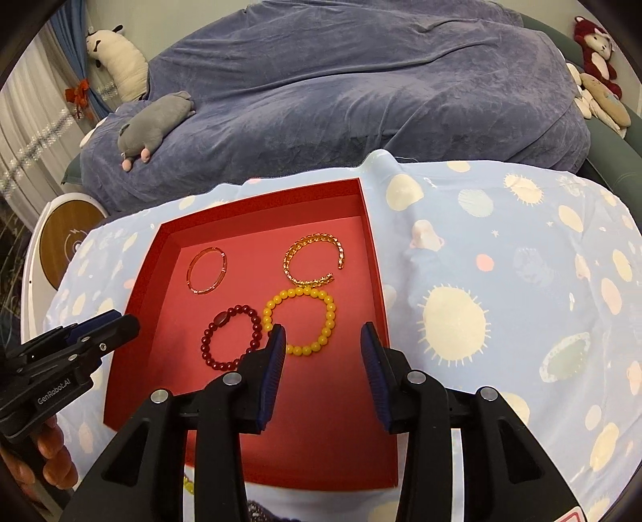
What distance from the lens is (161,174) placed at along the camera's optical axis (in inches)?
30.13

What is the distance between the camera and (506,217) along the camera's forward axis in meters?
0.22

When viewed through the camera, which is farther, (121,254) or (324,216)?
(121,254)

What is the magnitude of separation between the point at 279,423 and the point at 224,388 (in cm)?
11.7

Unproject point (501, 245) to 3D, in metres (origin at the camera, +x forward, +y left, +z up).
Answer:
(0.206, -0.184, 0.025)

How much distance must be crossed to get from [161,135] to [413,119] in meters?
0.96

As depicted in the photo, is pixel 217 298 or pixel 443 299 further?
pixel 217 298

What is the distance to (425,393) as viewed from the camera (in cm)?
6.8

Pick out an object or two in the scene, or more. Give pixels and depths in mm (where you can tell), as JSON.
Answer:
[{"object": "gold chain cuff", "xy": [316, 238]}, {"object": "yellow bead bracelet", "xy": [299, 292]}, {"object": "dark red bead bracelet", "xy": [220, 320]}, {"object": "red tray", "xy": [161, 321], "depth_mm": 234}, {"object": "thin rose-gold bangle", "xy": [224, 263]}]

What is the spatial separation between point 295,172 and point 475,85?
0.72 m

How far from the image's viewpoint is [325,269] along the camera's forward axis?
9.08 inches

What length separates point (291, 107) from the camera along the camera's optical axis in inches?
25.51

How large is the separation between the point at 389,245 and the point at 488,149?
686mm

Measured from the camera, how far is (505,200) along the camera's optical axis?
0.23m

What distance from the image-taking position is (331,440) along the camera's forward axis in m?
0.15

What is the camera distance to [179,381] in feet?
0.63

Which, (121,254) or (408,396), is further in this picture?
(121,254)

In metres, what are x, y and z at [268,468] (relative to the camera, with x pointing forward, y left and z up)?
(0.140, 0.040, -0.149)
